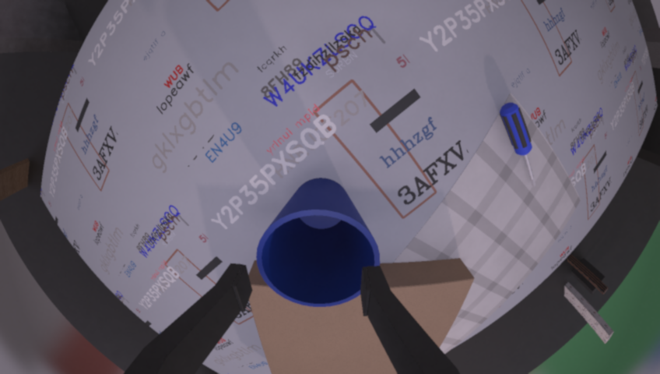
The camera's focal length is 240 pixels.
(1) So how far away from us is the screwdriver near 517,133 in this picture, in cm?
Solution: 16.2 centimeters
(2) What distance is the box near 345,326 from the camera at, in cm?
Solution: 20.6 centimeters
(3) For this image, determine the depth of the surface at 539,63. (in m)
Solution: 0.154 meters
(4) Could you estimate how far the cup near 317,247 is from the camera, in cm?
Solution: 18.3 centimeters
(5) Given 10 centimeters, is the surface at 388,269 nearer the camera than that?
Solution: nope
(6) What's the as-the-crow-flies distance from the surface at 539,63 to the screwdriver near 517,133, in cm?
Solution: 9.0 centimeters
